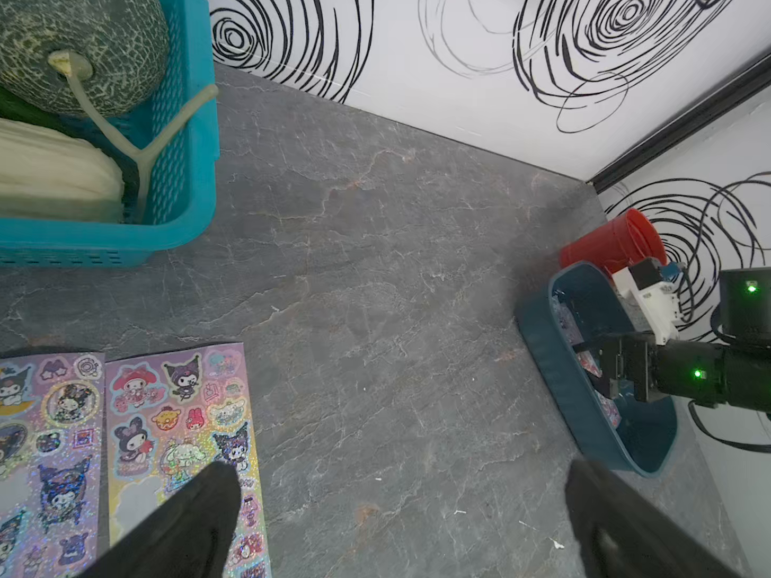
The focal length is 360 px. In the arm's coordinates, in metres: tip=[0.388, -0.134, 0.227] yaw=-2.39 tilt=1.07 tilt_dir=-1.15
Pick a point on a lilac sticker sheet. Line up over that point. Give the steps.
Lilac sticker sheet: pixel (0, 436)
Going straight down, the gripper lands at: (245, 481)
Offset right in the image ~ -0.139 m
Offset up in the image ~ 0.021 m
Image right, in the arm's axes = (cos(yaw), sin(yaw)) = (cos(-2.39), sin(-2.39)) = (-0.731, -0.683)
Image up, in the arm's axes = (-sin(yaw), cos(yaw)) = (0.683, -0.731)
Move = offset right * image right + offset up * image up = -0.139 * (-0.731, -0.683) + 0.021 * (0.683, -0.731) = (0.116, 0.080) m
Target = tip + move = (0.388, -0.134) + (0.116, 0.080) = (0.504, -0.054) m
Length of the move = sqrt(0.116**2 + 0.080**2) = 0.141 m
Lined up before moving (within 0.02 m)? 0.141 >= 0.02, so no
